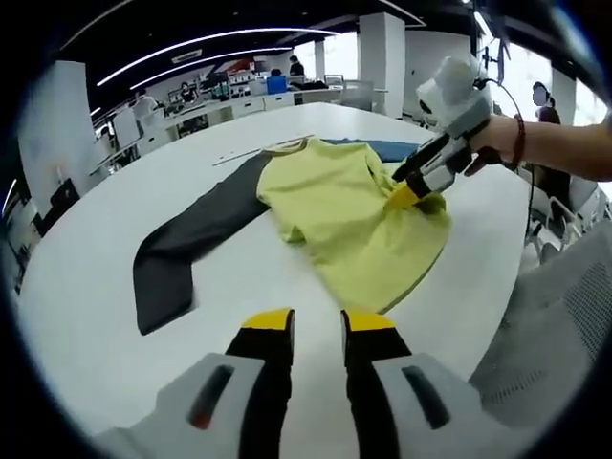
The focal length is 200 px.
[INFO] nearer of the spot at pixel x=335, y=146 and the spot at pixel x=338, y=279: the spot at pixel x=338, y=279
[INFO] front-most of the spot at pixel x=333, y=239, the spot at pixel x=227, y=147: the spot at pixel x=333, y=239
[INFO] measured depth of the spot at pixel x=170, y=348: 13 cm
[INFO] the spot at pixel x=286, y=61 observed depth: 482 cm
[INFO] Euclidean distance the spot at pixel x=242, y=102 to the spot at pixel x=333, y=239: 228 cm
